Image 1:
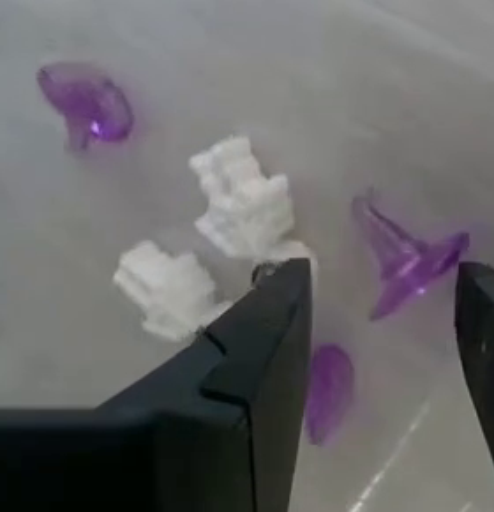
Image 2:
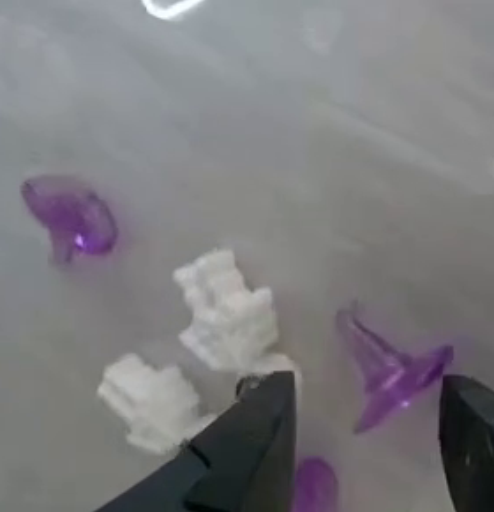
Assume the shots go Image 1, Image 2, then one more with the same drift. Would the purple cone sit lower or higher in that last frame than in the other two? lower
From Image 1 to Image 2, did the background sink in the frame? yes
